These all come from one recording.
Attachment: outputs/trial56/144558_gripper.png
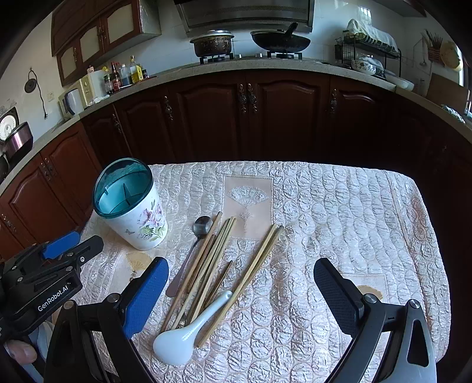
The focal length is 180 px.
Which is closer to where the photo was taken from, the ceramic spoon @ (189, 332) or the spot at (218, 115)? The nearer one is the ceramic spoon @ (189, 332).
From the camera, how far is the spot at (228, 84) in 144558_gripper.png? About 70.3 cm from the camera.
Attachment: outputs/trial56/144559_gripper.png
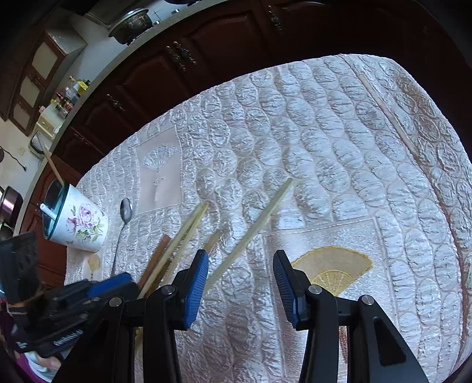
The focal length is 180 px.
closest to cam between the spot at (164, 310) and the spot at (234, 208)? It looks like the spot at (164, 310) is nearer.
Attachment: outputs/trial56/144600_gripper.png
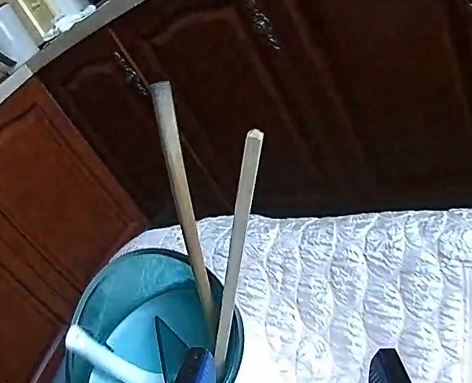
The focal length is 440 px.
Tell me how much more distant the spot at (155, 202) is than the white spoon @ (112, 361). The gap is 120.5 cm.
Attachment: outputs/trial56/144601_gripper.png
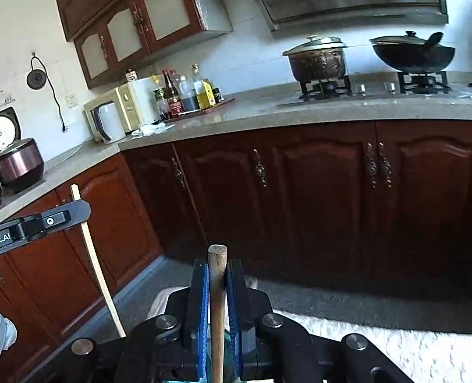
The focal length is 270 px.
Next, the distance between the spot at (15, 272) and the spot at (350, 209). Straight line: 135.1 cm.
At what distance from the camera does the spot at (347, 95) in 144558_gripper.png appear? About 63.5 cm from the camera.
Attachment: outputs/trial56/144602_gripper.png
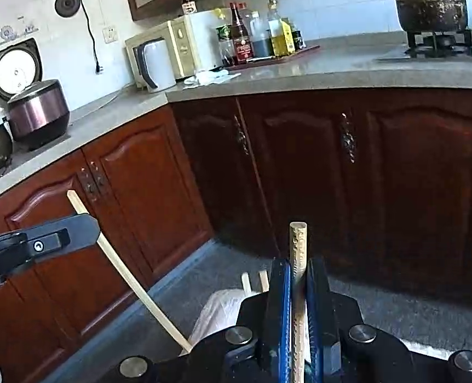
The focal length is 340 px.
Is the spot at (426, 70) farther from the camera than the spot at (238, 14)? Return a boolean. False
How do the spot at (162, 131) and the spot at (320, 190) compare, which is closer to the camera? The spot at (320, 190), I think.
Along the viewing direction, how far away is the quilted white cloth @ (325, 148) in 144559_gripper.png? Close to 17.7 cm.
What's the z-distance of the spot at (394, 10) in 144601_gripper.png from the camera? 83.2 cm from the camera.
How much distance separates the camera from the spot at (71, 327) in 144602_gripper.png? Its depth is about 113.9 cm.
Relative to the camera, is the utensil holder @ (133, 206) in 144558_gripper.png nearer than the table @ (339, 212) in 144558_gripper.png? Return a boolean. True
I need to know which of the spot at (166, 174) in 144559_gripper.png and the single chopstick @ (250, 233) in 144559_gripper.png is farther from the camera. The spot at (166, 174) in 144559_gripper.png.
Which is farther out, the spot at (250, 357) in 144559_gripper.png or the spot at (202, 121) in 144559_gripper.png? It would be the spot at (202, 121) in 144559_gripper.png.
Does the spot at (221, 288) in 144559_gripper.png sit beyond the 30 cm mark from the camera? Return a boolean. False
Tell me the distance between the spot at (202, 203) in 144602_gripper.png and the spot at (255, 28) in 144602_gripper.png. approx 80.2 cm
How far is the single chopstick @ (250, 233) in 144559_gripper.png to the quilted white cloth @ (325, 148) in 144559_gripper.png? Close to 12.3 cm.
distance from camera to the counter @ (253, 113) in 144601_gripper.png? That's 91.5 cm.
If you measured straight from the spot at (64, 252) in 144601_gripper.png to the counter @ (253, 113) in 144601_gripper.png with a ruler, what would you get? Best guess: 101.7 cm.
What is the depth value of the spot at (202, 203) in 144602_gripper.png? Approximately 154.7 cm.
